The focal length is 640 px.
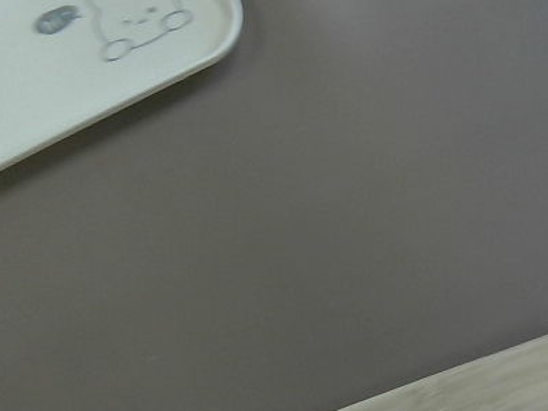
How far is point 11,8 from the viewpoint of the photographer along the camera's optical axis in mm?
423

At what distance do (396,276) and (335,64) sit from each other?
13.4 centimetres

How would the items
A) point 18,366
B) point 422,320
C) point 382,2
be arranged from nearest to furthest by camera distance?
point 422,320, point 18,366, point 382,2

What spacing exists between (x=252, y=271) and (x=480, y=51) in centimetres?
19.0

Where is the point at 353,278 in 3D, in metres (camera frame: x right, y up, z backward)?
(0.044, -0.041, -0.354)

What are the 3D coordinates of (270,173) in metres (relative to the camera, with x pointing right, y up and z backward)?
(-0.002, 0.019, -0.377)

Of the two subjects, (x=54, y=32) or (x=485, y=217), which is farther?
(x=54, y=32)

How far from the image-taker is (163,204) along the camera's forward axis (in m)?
0.379

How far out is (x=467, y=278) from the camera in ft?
1.132

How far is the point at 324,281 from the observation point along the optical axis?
356mm

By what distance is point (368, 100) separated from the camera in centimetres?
38.1

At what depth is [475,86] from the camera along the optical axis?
37.4 centimetres

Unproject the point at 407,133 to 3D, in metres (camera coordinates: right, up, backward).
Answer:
(0.079, 0.042, -0.373)

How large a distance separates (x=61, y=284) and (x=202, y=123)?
0.122 metres

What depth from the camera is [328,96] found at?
0.385m

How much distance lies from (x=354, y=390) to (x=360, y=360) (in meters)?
0.016

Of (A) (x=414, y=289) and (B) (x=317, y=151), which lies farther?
(B) (x=317, y=151)

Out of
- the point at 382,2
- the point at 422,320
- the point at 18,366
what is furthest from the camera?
the point at 382,2

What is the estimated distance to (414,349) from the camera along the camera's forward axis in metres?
0.339

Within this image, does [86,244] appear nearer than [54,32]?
Yes

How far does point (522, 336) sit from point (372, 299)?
8.1cm

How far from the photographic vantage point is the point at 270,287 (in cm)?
35.9

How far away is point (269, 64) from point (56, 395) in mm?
223
